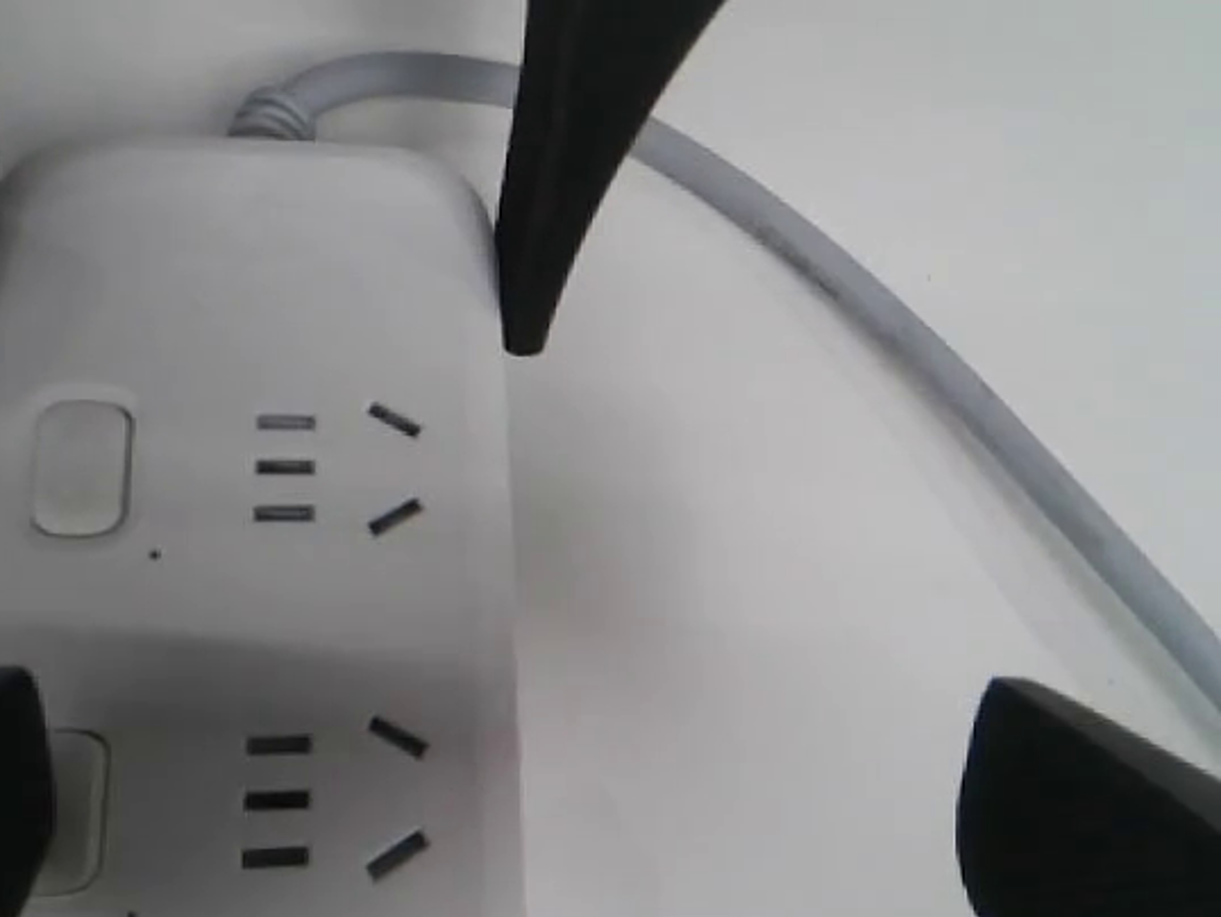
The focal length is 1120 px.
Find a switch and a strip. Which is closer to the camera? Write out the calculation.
Switch: at (82, 804), depth ≈ 13.3 cm
Strip: at (225, 253), depth ≈ 15.8 cm
Comparison: 13.3 < 15.8
Answer: switch
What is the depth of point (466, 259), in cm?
16.3
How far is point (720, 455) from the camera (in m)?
0.190
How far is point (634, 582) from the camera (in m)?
0.182
